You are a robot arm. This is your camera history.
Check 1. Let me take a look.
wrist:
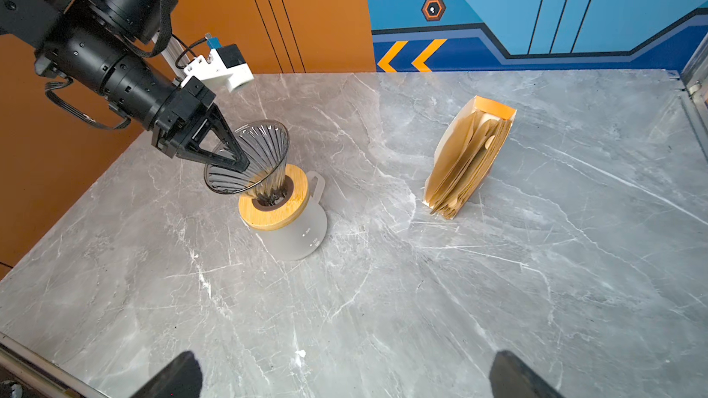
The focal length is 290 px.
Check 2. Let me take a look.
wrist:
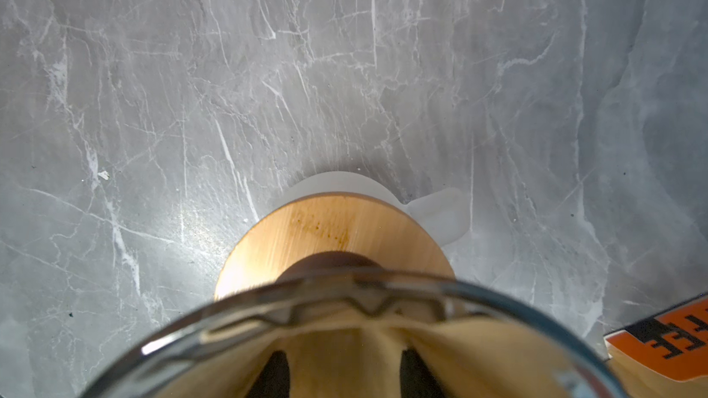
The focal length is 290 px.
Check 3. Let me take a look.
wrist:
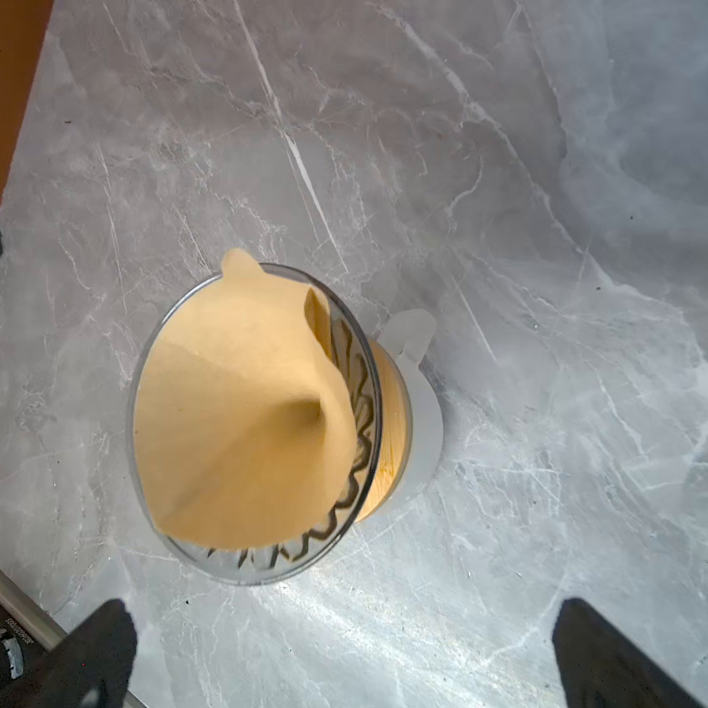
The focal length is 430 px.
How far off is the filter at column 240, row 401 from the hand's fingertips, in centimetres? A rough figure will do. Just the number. 13
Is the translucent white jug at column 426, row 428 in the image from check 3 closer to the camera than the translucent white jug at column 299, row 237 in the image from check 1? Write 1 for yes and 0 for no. 1
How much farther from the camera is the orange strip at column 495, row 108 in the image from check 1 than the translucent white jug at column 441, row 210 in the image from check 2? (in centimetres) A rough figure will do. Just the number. 17
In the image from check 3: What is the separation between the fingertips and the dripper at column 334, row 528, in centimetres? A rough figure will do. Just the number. 5
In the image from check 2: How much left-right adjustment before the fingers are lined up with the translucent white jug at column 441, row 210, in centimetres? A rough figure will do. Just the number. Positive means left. -7
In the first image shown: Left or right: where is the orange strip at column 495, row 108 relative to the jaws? right
